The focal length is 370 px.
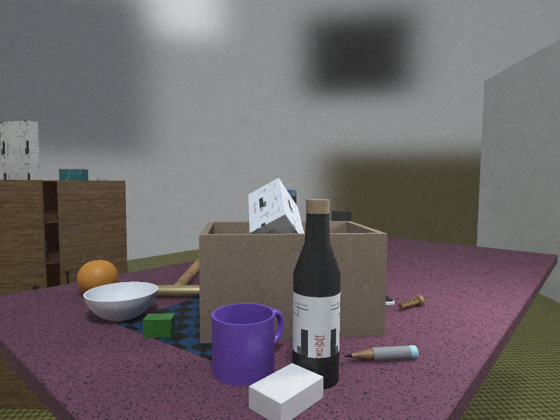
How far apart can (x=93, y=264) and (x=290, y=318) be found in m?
0.476

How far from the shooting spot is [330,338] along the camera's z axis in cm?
45.6

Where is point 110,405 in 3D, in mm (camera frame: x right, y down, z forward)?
(-190, 220, 421)

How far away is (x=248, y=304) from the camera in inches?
21.20

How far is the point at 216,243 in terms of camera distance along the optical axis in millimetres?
576

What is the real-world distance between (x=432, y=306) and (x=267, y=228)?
414 millimetres

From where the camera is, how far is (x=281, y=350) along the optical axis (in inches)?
22.19

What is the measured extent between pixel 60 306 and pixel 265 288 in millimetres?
457

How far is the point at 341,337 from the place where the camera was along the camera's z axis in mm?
610

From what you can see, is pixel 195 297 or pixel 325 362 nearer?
pixel 325 362

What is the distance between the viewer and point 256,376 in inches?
18.42

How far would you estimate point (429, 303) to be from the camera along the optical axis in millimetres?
790

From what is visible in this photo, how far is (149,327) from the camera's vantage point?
0.602 metres

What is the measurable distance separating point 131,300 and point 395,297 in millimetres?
542

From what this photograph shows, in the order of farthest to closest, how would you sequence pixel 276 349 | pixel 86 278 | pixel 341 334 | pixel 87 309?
1. pixel 86 278
2. pixel 87 309
3. pixel 341 334
4. pixel 276 349

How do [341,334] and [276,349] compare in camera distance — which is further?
[341,334]

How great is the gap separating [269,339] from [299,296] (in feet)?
0.242

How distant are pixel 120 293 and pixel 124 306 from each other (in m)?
0.116

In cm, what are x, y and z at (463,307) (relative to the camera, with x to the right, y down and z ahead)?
(37.4, 19.9, 76.4)

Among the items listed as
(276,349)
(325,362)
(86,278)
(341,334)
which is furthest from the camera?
(86,278)

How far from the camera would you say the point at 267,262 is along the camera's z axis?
1.926ft

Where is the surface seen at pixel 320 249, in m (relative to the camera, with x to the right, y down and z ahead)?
(0.049, 0.048, 0.456)

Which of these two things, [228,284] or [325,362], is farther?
[228,284]
